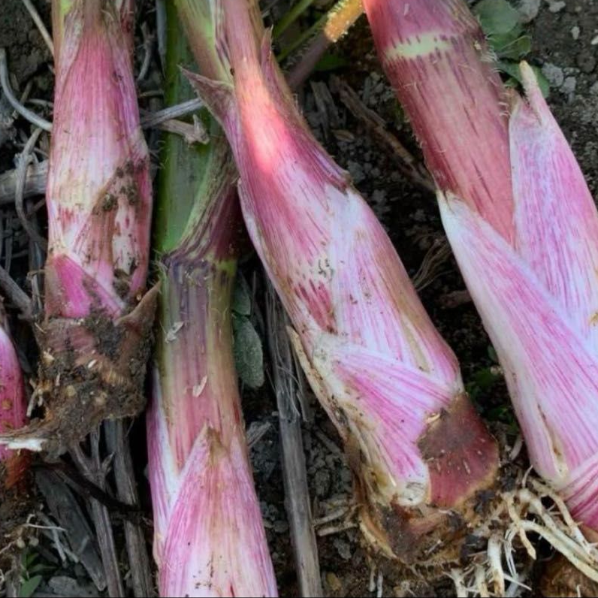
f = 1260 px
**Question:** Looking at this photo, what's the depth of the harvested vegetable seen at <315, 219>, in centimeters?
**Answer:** 30.9

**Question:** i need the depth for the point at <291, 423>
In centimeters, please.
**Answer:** 33.8

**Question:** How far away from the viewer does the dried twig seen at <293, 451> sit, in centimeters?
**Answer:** 33.6

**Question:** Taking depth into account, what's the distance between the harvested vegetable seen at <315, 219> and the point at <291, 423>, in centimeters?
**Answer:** 6.3

